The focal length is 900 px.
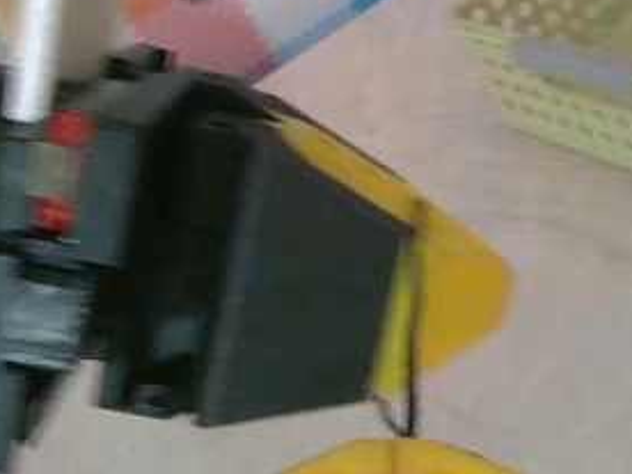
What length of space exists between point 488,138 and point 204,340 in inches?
14.65

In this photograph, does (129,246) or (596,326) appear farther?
(596,326)

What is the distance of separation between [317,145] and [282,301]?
34mm

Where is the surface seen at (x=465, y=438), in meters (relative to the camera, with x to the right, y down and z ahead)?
(0.062, 0.082, 0.375)

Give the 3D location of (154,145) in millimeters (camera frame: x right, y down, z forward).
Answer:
(-27, -15, 151)

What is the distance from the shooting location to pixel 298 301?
0.172 meters

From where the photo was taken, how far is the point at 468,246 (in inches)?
7.37

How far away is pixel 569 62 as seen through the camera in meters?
0.389

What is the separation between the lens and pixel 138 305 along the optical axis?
17.3cm

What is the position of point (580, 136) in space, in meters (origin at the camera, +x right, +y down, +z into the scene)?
(0.137, -0.052, 0.454)

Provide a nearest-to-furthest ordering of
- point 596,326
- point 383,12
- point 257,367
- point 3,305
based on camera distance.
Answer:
point 3,305 < point 257,367 < point 596,326 < point 383,12

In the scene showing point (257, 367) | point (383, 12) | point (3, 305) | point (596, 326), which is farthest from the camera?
point (383, 12)

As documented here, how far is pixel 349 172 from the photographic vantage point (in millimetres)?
179

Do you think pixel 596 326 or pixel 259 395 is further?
pixel 596 326

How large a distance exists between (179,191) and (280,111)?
0.119 feet

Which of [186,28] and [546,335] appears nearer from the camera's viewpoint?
[546,335]

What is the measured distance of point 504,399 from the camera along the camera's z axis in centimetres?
38.1

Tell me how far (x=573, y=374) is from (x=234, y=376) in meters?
0.234

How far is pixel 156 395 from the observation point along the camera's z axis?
183mm

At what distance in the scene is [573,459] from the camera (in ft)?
1.135

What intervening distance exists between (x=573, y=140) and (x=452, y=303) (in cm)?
31.1

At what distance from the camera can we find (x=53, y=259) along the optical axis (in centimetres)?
14.9

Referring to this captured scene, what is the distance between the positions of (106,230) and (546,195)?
0.350m
